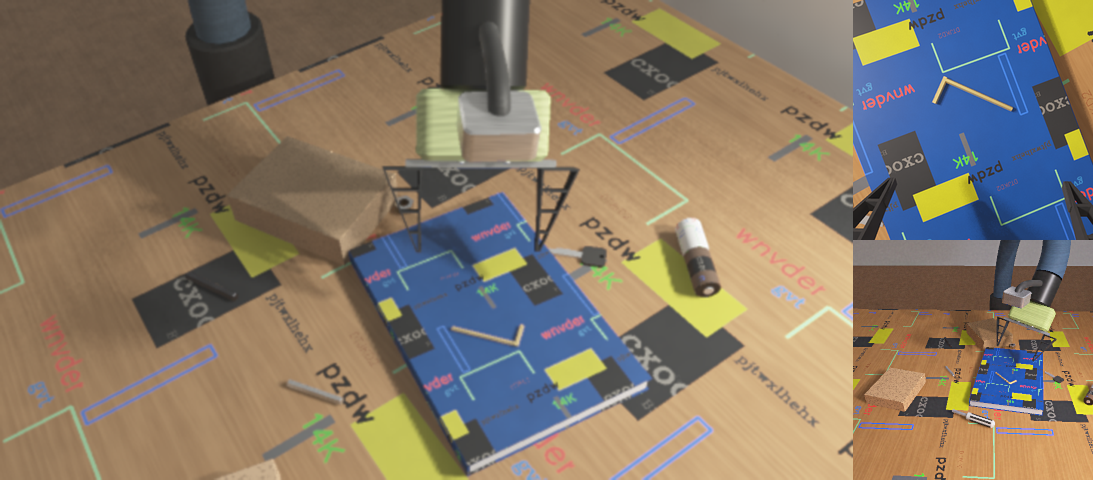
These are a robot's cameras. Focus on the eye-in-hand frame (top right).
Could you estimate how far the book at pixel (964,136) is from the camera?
174 mm.
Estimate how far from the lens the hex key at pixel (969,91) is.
172 mm.
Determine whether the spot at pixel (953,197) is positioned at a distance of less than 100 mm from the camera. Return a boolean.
False
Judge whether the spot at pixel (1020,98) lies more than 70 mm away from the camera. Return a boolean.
True
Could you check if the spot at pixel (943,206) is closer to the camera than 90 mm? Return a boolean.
False
